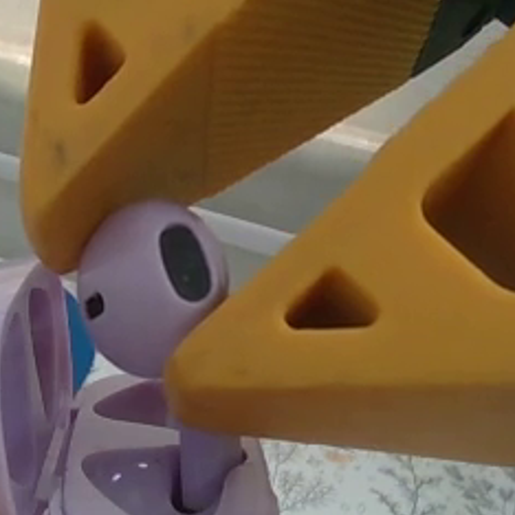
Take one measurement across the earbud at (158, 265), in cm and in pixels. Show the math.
True span ≈ 1.4 cm
Edge pixels: (95, 344), (198, 216)
Apparent span = √((198 − 95)² + (344 − 216)²) = 164 px
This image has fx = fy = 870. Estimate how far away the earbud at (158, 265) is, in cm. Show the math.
Depth = focal length × true span / apparent span = 870 × 1.4 / 164 = 7.4 cm
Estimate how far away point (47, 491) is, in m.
0.076
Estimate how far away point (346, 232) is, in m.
0.061
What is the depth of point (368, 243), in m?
0.061
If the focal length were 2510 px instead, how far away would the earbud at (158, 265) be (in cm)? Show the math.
Depth = focal length × true span / apparent span = 2510 × 1.4 / 164 = 21.4 cm
